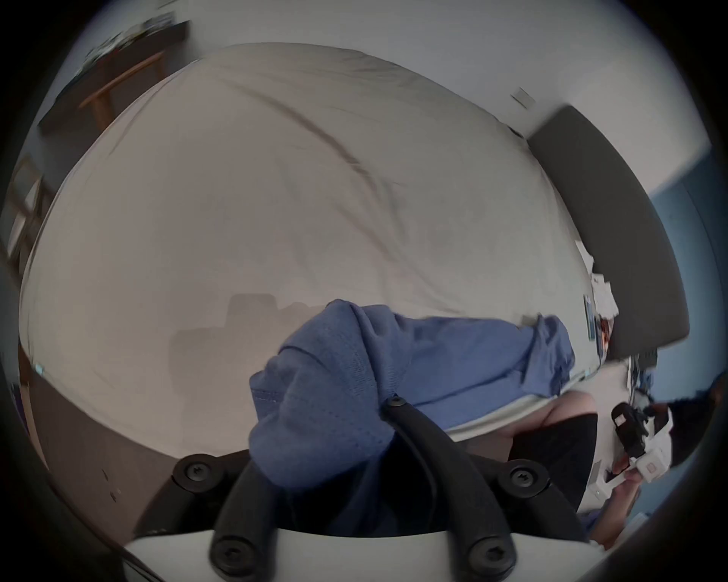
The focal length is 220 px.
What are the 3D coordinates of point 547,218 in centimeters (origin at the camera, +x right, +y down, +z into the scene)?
(66.8, -26.9, 57.0)

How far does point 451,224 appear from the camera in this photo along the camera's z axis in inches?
13.64

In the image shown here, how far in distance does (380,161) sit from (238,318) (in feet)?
1.124

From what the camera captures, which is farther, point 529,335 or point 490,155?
point 490,155

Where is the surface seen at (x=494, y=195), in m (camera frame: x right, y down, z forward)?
(0.331, -0.246, 0.451)

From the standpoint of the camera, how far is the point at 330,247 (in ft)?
0.850

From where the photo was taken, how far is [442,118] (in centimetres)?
54.7

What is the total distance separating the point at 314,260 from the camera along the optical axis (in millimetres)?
248

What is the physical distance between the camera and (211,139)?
25.5cm

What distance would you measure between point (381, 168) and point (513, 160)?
75.9cm

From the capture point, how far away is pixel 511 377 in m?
0.253

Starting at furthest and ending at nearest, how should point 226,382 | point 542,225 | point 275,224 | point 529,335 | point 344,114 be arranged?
point 542,225 > point 344,114 > point 529,335 > point 275,224 > point 226,382

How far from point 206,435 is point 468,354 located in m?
0.312

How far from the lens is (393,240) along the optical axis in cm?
29.2

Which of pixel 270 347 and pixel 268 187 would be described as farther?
pixel 268 187

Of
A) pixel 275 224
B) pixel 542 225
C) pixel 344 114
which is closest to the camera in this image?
pixel 275 224

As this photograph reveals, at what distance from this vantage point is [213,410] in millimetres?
165

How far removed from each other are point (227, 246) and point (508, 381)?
41.5 cm

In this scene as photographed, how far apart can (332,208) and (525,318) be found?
1.314ft

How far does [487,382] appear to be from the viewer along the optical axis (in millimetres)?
247

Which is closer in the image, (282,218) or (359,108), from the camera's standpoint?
(282,218)

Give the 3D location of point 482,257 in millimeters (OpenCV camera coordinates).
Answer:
(211, -62, 347)

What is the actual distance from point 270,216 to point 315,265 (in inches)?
3.52
